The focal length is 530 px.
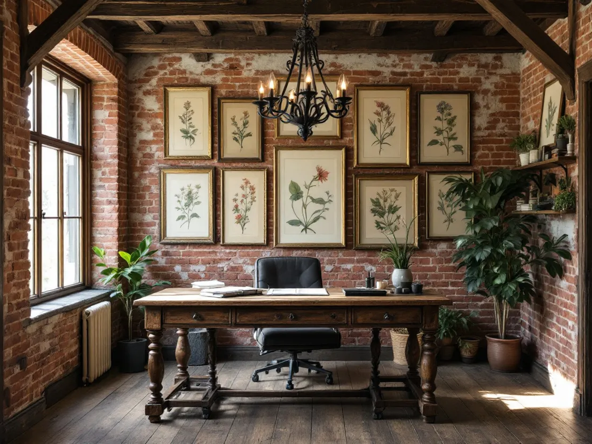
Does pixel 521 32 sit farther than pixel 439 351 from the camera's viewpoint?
No

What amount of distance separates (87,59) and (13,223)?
6.20 ft

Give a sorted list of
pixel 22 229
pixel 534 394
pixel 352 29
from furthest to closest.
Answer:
pixel 352 29, pixel 534 394, pixel 22 229

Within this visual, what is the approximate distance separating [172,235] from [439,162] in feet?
9.46

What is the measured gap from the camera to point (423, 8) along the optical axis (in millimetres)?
4413

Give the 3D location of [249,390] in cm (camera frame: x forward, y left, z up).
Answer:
(430, 38, -136)

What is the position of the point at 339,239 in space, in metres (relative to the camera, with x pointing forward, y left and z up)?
(5.56, -0.46, -0.19)

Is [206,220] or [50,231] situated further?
[206,220]

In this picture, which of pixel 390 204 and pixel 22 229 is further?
pixel 390 204

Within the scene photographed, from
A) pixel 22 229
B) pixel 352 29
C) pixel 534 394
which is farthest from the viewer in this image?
pixel 352 29

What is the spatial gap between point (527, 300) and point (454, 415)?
1.49 meters

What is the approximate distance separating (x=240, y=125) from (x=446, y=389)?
127 inches

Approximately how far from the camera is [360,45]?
5.30 meters

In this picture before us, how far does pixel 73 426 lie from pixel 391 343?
3.15 m

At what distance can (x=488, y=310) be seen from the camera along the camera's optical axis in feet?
18.3

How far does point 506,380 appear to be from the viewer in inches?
190

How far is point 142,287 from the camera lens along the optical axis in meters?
5.19

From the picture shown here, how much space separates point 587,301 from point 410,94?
8.73 ft

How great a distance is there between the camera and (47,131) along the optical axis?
4506 mm

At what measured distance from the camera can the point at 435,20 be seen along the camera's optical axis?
488 centimetres

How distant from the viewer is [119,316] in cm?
550

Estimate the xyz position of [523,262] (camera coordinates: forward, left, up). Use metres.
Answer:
(5.28, -2.25, -0.40)

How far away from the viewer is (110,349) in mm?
5176
